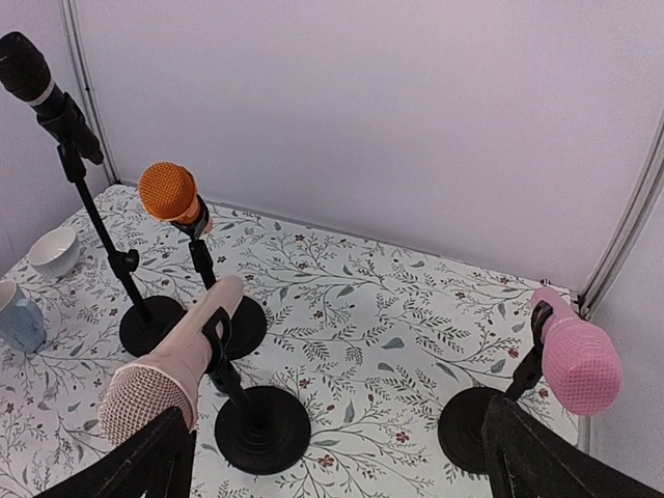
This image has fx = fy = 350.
| gripper lateral delta to the pale beige-pink microphone at (162,379) | 8 cm to the left |
| lateral correction for the short stand at (462,417) | 15 cm to the right |
| forward distance from fingertips along the approach axis to the pale beige-pink microphone at (162,379) | 5 cm |
| the short stand at (462,417) approach depth from fingertips | 18 cm |
